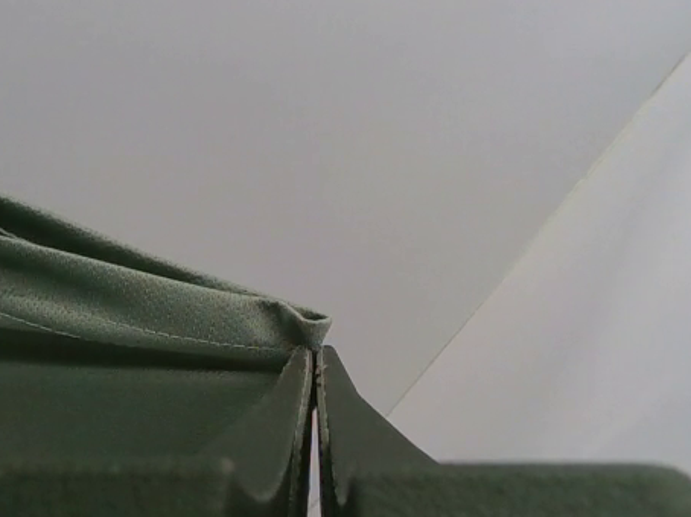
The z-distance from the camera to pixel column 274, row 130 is 55.2cm.
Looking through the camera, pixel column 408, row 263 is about 62.9cm away.
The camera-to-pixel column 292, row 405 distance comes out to 10.2cm.
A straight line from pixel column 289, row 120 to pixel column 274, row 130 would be 1.6cm long.
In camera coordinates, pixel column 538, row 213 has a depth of 60.8cm.
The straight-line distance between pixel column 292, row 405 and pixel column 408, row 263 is 53.3cm.
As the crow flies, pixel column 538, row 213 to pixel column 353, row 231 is 18.5cm.
